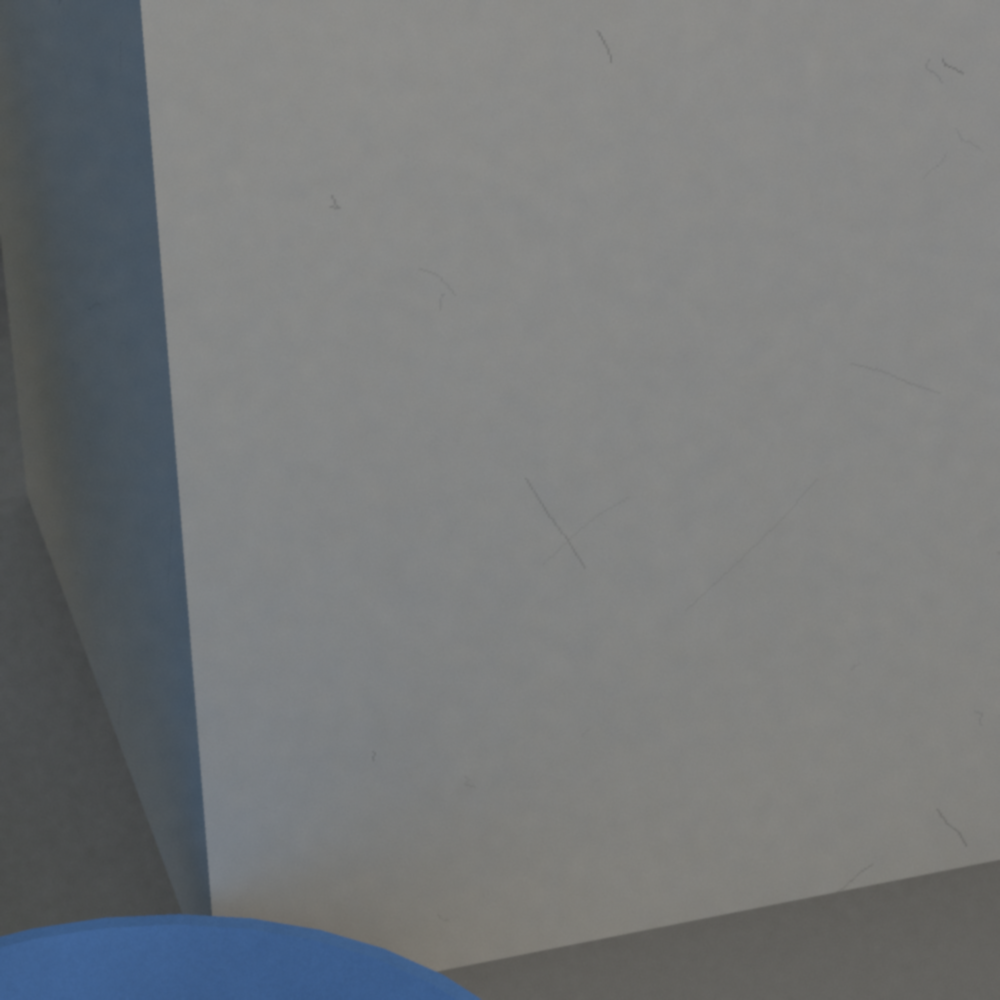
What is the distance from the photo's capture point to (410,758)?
1.878 feet

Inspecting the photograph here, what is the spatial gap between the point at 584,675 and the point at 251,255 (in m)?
0.102

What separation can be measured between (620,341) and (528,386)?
1.7 centimetres

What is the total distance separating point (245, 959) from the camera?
56.6 centimetres

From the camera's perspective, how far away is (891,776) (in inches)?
23.81

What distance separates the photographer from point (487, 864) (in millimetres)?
587

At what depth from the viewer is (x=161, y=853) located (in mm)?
627

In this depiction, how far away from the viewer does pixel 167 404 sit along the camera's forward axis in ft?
1.748

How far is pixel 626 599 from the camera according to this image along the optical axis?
570 mm

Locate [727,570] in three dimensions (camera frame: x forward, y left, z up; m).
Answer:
(0.574, -0.039, -0.012)

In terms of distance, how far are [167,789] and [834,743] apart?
12.0 centimetres

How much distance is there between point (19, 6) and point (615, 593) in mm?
167

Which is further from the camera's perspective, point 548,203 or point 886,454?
point 886,454

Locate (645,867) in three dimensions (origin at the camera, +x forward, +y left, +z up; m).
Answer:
(0.598, -0.026, -0.066)

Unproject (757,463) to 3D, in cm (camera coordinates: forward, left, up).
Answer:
(56.5, -4.3, 0.6)

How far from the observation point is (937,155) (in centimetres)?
54.8

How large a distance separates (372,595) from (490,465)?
0.097ft

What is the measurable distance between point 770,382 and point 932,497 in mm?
41

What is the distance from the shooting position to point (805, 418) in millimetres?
564
